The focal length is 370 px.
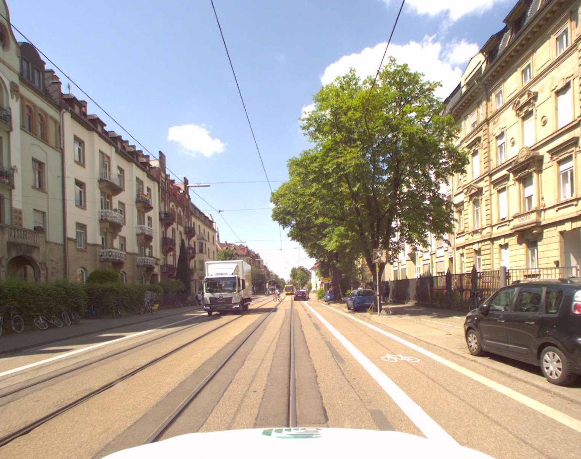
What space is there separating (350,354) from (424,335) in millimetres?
4419

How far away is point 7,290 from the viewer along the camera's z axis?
13.9 metres

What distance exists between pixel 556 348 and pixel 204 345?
802 cm

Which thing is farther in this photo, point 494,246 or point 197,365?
point 494,246

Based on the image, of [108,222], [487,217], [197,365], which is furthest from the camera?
[108,222]

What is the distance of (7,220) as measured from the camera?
21964 millimetres

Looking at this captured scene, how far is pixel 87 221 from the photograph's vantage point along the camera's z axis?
31743 mm

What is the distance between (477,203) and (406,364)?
26840mm

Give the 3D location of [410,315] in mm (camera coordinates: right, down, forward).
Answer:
(5900, 4251, 17854)

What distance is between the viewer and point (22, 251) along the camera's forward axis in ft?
67.3

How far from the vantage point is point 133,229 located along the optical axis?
131 ft

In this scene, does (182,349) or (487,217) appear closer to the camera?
(182,349)

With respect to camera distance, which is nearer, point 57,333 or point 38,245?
point 57,333

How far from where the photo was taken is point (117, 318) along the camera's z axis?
72.3 feet

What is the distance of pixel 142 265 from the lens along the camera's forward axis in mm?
39879

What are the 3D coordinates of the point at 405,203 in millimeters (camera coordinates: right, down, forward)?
(5412, -1120, 17849)

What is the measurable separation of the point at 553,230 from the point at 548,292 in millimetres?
18618

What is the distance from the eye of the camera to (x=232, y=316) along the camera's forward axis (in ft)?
70.1

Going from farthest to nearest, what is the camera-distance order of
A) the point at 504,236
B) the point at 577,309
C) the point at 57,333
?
the point at 504,236
the point at 57,333
the point at 577,309

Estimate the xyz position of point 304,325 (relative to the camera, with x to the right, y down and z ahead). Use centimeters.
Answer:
(57, 389, 1464)

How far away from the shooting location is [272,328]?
13892 mm

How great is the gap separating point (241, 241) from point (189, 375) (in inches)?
1950

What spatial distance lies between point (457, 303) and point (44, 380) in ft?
63.3
